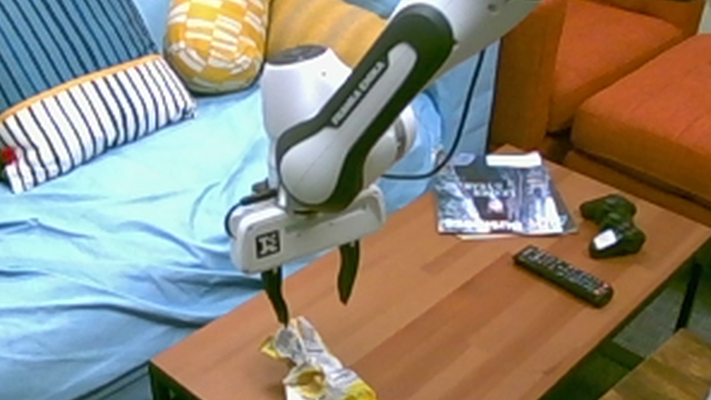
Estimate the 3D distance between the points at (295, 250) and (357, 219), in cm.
8.9
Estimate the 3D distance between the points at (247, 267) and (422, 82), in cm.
35.7
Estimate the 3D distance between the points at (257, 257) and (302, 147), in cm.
22.0
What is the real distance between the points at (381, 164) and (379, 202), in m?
0.181
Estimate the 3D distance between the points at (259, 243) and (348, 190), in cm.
20.2
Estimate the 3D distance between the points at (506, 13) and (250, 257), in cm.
43.0
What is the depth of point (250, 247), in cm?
111.1
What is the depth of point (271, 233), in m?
1.121
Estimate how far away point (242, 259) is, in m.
1.114
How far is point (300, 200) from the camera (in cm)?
96.7
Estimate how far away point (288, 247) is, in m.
1.139
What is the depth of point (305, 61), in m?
1.020
